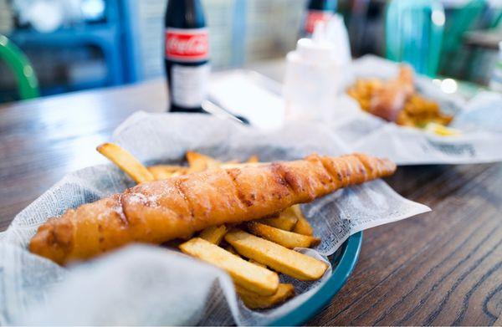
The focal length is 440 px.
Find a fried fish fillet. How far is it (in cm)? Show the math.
Location: (197, 204)
Endpoints: (29, 244), (391, 161)
Apparent size = sqrt((391 - 29)^2 + (244 - 161)^2) = 371 px
Actual size ≈ 26.8 cm
Distance = focal length * actual size / apparent size = 440 * 26.8 / 371 = 31.8 cm
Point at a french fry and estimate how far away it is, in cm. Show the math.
Location: (276, 256)
Endpoints: (225, 236), (323, 273)
Apparent size = sqrt((323 - 225)^2 + (273 - 236)^2) = 105 px
Actual size ≈ 7.4 cm
Distance = focal length * actual size / apparent size = 440 * 7.4 / 105 = 31.0 cm
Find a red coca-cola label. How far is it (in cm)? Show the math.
Location: (186, 44)
Endpoints: (166, 43), (208, 45)
Apparent size = sqrt((208 - 166)^2 + (45 - 43)^2) = 42 px
Actual size ≈ 4.9 cm
Distance = focal length * actual size / apparent size = 440 * 4.9 / 42 = 51.3 cm
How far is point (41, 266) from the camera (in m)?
0.278
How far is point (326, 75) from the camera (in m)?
0.512
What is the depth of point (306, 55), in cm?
50.3
